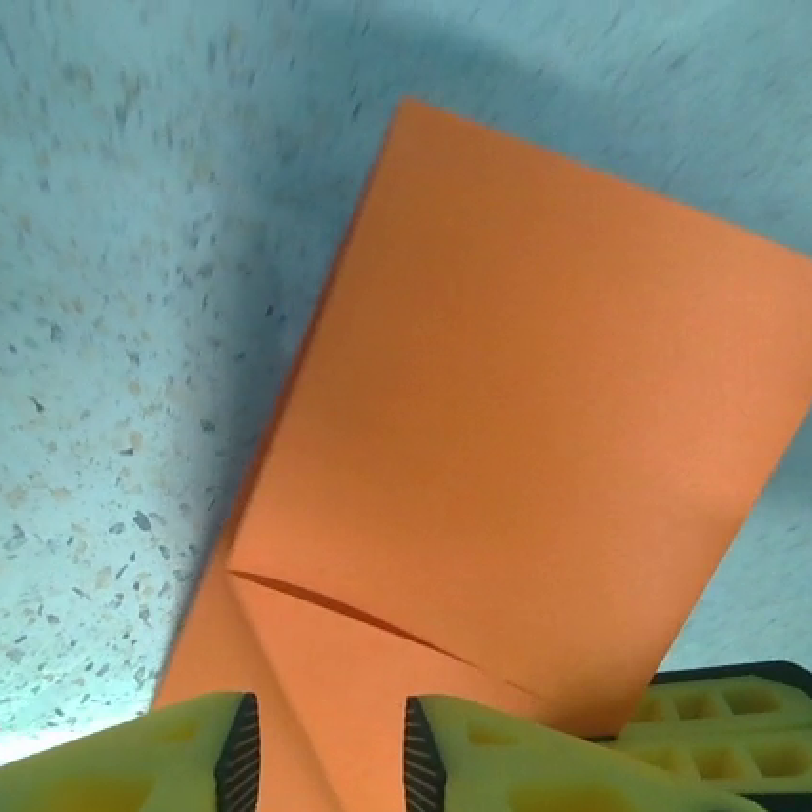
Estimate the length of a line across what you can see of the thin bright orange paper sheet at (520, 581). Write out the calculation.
Physical size ≈ 9.2 cm
Endpoints: (252, 469), (669, 643)
Size in pixels = √((669 − 252)² + (643 − 469)²) = 452 px
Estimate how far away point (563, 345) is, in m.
0.136
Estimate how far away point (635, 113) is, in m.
0.251
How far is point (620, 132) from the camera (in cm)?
24.7
